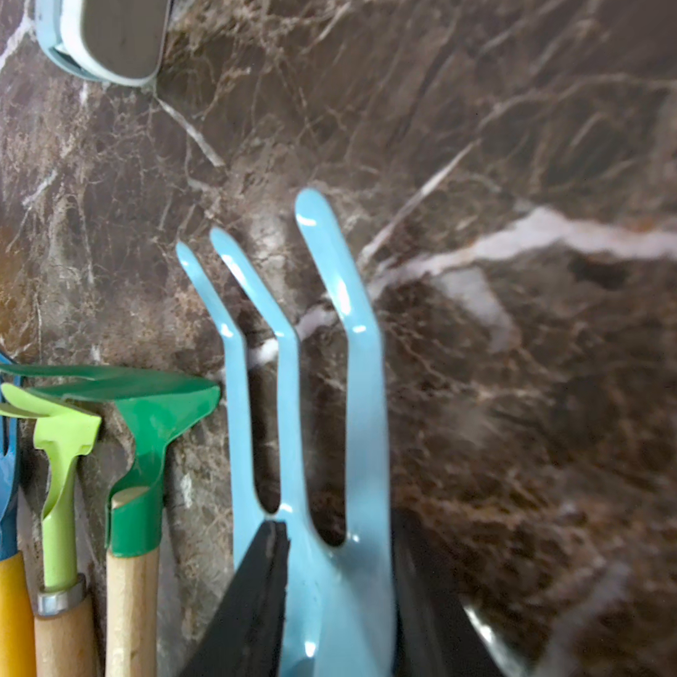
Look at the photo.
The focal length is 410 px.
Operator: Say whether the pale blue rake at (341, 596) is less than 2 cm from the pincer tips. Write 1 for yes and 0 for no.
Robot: 1
